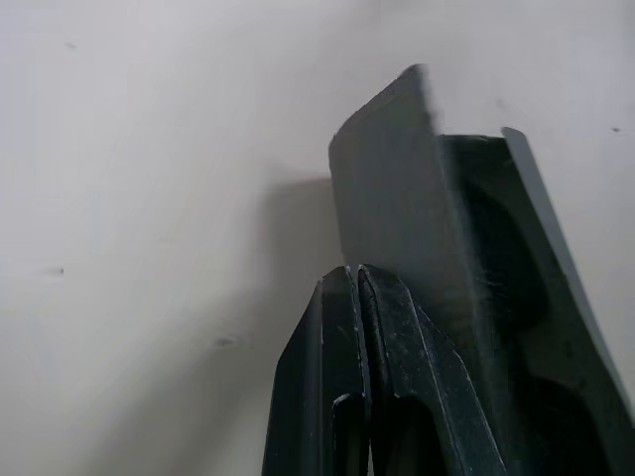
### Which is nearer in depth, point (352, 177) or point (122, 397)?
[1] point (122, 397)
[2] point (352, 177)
[1]

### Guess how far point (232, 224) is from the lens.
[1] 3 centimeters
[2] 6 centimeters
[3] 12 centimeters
[3]

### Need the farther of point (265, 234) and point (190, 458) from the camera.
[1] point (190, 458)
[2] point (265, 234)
[2]

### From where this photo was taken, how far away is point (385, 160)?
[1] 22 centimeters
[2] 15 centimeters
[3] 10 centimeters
[3]

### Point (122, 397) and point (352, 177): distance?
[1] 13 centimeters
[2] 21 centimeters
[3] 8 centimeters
[3]

